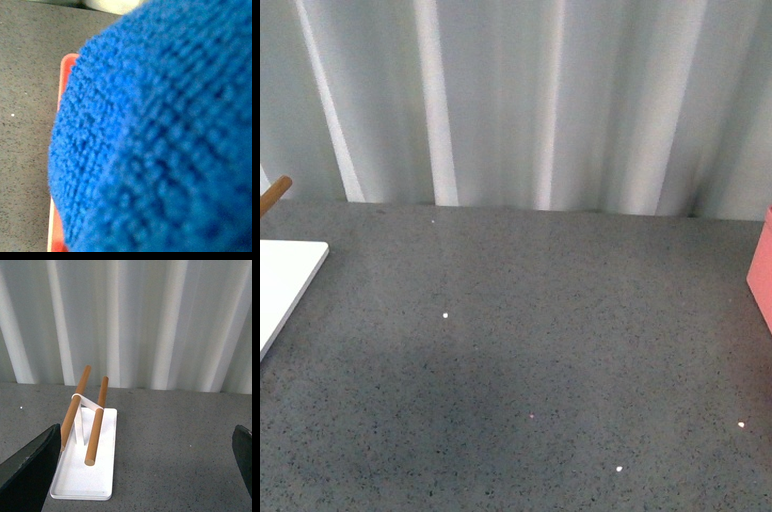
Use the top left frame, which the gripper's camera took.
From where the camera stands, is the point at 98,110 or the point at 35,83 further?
the point at 35,83

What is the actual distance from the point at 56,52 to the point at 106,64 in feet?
1.040

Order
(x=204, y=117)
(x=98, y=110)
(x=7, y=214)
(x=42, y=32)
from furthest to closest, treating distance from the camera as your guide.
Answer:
(x=42, y=32)
(x=7, y=214)
(x=98, y=110)
(x=204, y=117)

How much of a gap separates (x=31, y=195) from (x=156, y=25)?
0.326 metres

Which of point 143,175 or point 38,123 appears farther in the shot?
point 38,123

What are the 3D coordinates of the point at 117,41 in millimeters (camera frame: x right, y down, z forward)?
(-3, -31, 77)

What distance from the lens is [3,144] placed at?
1.055 feet

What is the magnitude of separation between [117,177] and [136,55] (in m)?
0.039

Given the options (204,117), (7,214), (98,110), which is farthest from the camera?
(7,214)

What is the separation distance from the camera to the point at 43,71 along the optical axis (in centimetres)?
34.8

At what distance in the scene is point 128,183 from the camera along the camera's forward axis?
0.183ft

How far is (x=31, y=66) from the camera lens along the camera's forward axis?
1.133ft

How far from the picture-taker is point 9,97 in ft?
1.089

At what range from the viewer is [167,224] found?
0.155ft

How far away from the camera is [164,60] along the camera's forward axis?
0.061 meters

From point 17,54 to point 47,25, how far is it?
7.1 centimetres

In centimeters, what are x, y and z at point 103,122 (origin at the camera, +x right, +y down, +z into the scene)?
(-0.7, -0.1, 6.9)

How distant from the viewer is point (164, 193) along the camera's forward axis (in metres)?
0.050

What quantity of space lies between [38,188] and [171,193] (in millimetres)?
321

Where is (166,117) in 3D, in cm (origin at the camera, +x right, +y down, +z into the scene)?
(1.0, -0.2, 5.4)

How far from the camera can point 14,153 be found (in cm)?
32.3

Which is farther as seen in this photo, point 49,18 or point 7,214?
point 49,18

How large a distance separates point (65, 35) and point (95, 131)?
346 millimetres
